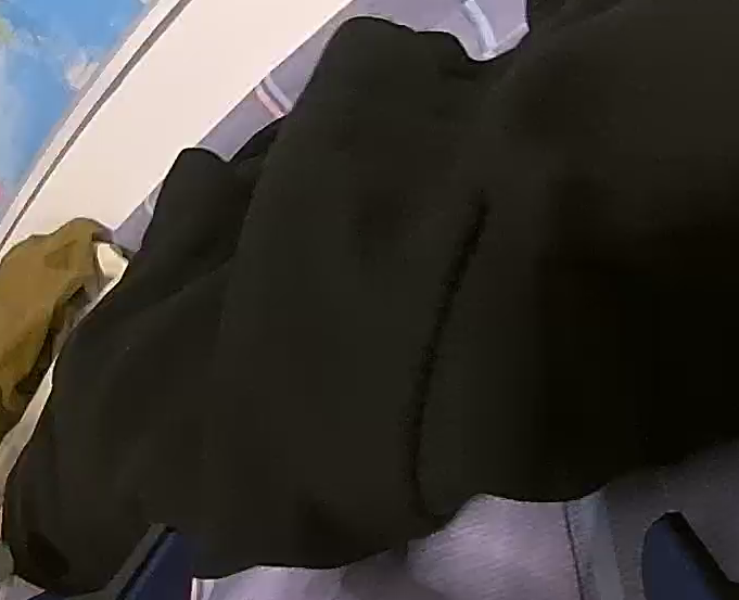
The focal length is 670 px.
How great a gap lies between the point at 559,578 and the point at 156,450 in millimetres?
130

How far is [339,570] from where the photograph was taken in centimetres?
18.0

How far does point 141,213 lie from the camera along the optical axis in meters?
0.595

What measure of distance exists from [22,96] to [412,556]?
1.809ft

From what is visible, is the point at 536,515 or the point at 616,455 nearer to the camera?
the point at 616,455

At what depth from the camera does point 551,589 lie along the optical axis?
128 mm

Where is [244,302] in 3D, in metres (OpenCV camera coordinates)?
(-0.030, 0.000, 0.160)

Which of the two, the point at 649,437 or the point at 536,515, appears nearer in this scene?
the point at 649,437

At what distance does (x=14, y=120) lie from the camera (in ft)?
1.792

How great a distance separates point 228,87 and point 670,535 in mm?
495

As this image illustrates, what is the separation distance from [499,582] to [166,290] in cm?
16.7

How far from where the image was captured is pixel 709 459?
0.388ft

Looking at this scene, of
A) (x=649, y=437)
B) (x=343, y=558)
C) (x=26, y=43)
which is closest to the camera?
(x=649, y=437)

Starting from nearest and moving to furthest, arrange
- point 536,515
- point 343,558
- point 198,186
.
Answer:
point 536,515
point 343,558
point 198,186

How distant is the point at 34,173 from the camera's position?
0.587 metres

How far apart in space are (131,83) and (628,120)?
51.3 centimetres

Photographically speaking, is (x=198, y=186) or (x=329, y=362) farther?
(x=198, y=186)

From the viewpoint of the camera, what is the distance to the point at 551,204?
0.096 m

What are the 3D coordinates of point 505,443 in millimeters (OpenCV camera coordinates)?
(24, 26, 117)

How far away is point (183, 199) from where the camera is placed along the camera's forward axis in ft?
0.961

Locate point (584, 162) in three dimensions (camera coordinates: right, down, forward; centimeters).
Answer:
(3.1, -2.1, 9.3)

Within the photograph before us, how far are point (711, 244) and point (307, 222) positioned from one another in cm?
9.9

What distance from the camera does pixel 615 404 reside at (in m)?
0.111
